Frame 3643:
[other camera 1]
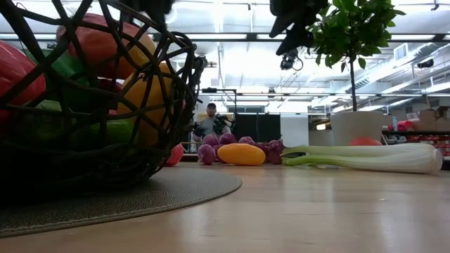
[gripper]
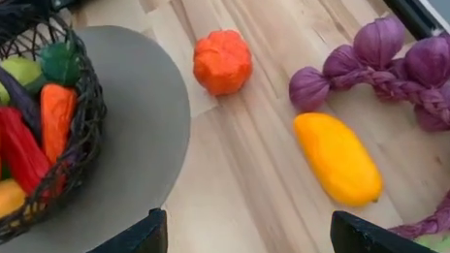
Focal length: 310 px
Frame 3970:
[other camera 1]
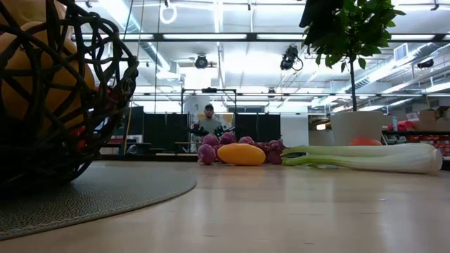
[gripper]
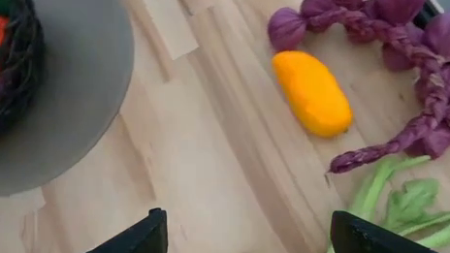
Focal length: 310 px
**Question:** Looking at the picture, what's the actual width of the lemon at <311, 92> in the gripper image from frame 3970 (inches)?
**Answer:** 2.2in

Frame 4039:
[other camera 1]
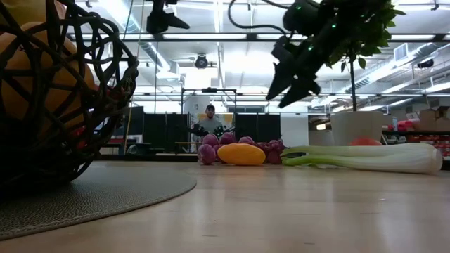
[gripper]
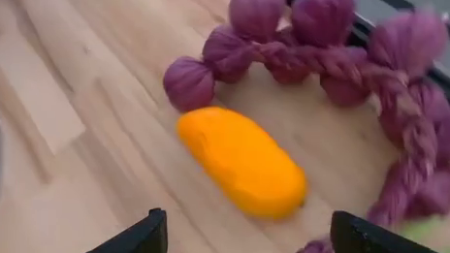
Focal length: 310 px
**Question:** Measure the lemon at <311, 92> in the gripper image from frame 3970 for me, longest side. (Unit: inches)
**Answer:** Maybe 4.3in.

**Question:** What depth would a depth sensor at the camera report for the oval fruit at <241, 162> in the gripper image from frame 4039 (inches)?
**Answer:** Around 8.9in.

